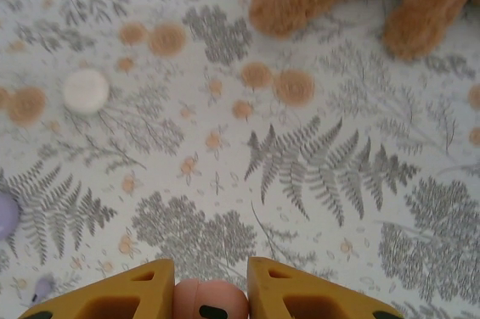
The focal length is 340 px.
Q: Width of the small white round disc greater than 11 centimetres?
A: No.
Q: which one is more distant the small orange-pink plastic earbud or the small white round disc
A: The small white round disc.
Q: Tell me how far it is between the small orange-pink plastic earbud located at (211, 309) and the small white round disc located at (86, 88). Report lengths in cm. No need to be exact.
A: 31 centimetres.
